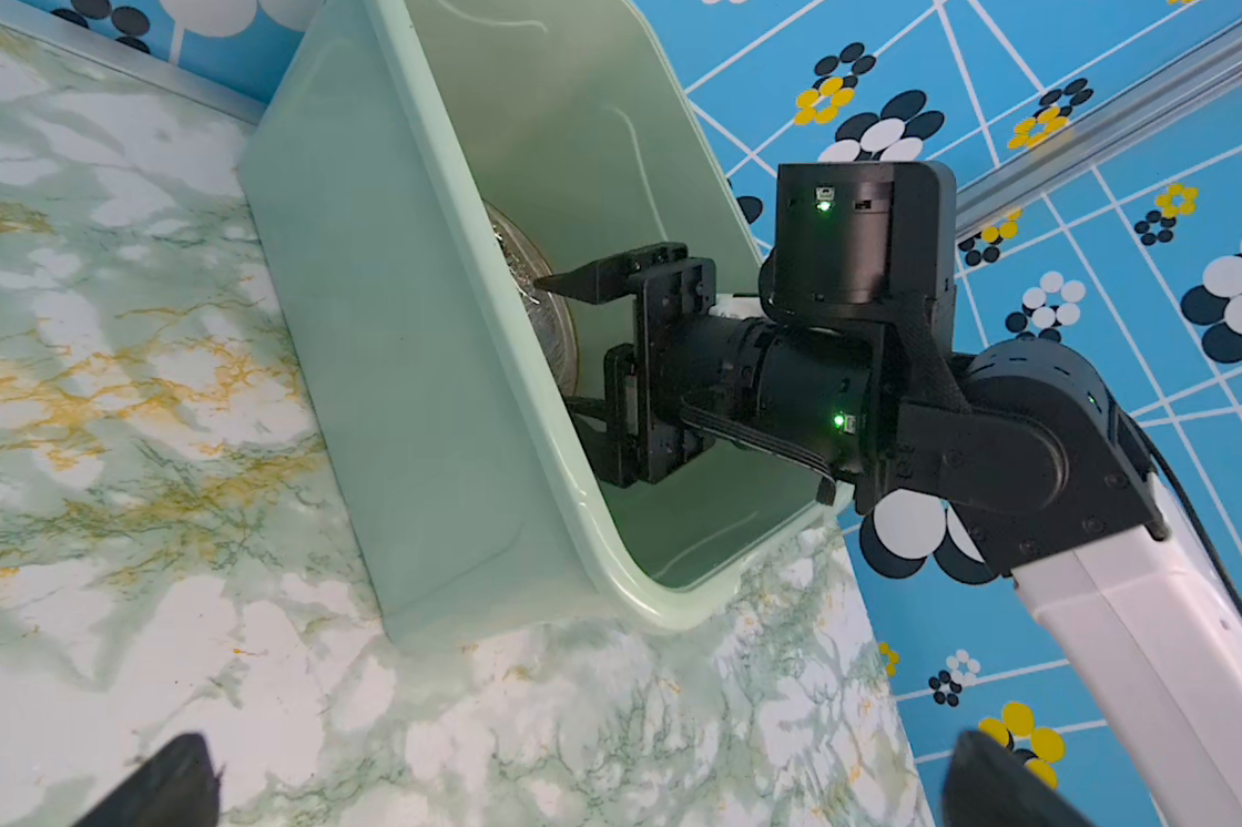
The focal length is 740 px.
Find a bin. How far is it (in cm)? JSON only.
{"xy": [387, 326], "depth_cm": 34.9}
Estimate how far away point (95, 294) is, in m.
0.377
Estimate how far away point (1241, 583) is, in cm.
63.0
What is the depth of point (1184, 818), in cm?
27.7
